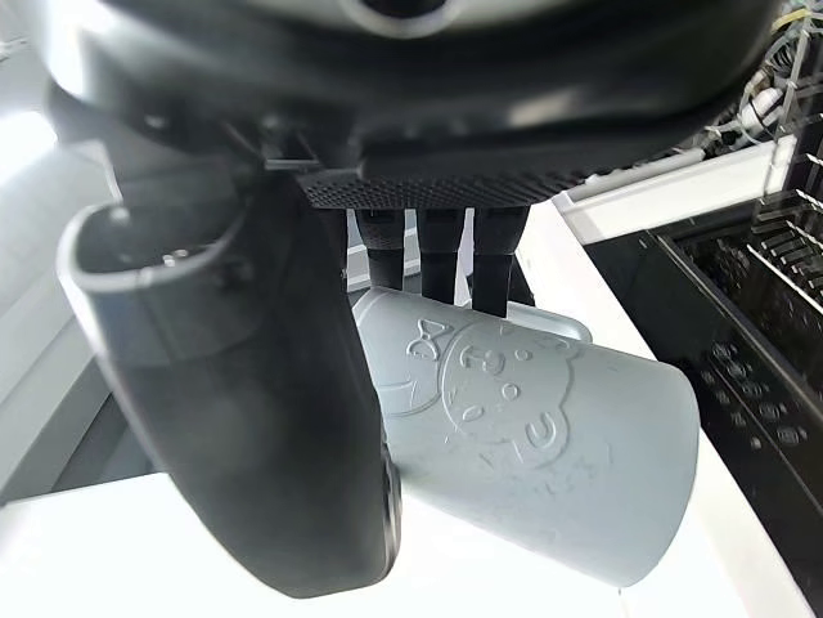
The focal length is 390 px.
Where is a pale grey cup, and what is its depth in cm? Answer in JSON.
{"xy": [540, 446], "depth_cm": 9.3}
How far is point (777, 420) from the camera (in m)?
0.355
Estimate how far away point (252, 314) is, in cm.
4.8
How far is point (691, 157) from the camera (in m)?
0.660
